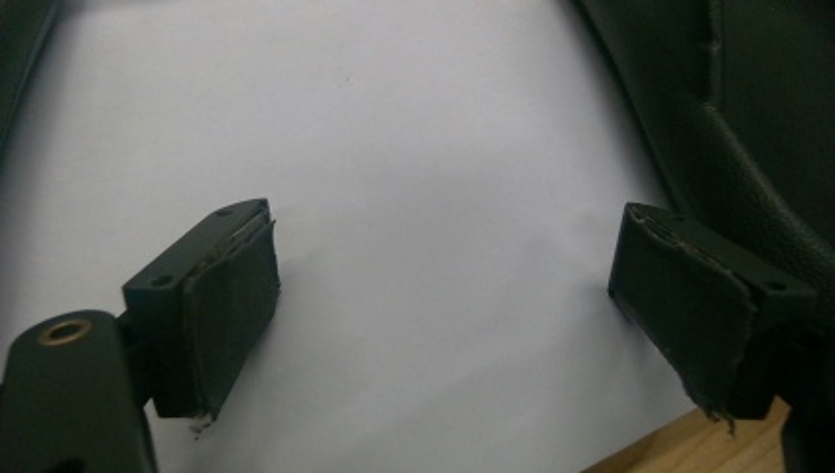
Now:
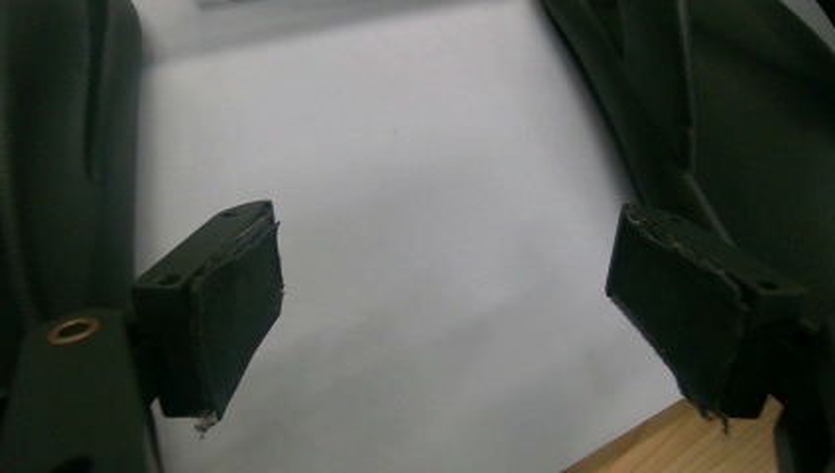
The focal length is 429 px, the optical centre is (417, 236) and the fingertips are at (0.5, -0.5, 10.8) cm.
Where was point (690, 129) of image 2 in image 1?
[712, 45]
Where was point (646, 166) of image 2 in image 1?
[655, 102]
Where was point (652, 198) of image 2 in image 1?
[664, 144]
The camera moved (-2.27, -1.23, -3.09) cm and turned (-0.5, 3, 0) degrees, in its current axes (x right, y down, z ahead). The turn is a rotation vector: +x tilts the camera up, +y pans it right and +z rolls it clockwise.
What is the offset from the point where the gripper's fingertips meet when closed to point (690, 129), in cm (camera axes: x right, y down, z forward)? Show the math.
In image 1: (712, 45)
Lens distortion: small
Without the rotation = (712, 45) rotated by (0.5, -3, 0) degrees = (681, 47)
Disparity in y = 47 - 129 = -82 px
Pixels from centre = 47 - 236 = -189 px
Depth = (focal length * move down - pixels from centre * move ahead) / disparity = (429 * (-1.23) - (-189) * (-3.09)) / (-82) = (-527.67 - 584.01) / (-82) = -1111.68 / (-82) = 13.6 cm
Right of the camera = (x - centre x) * depth / focal length = (690 - 417) * 13.6 / 429 = 8.7 cm
Down from the camera = (y - centre y) * depth / focal length = (129 - 236) * 13.6 / 429 = -3.4 cm
From the fingertips = (right, down, depth) - fingertips = (8.7, -3.4, 13.6) - (0.5, -0.5, 10.8) = (8.2, -2.9, 2.8) cm
If I closed now, would that point be between the fingertips? no
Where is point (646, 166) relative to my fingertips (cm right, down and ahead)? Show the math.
In image 1: (655, 102)
Lens distortion: small
Without the rotation = (655, 102) rotated by (0.5, -3, 0) degrees = (627, 102)
Disparity in y = 102 - 166 = -64 px
Pixels from centre = 102 - 236 = -134 px
Depth = (focal length * move down - pixels from centre * move ahead) / disparity = (429 * (-1.23) - (-134) * (-3.09)) / (-64) = (-527.67 - 414.06) / (-64) = -941.73 / (-64) = 14.7 cm
Right of the camera = (x - centre x) * depth / focal length = (646 - 417) * 14.7 / 429 = 7.8 cm
Down from the camera = (y - centre y) * depth / focal length = (166 - 236) * 14.7 / 429 = -2.4 cm
From the fingertips = (right, down, depth) - fingertips = (7.8, -2.4, 14.7) - (0.5, -0.5, 10.8) = (7.3, -1.9, 3.9) cm
If I closed now, would that point be between the fingertips? no
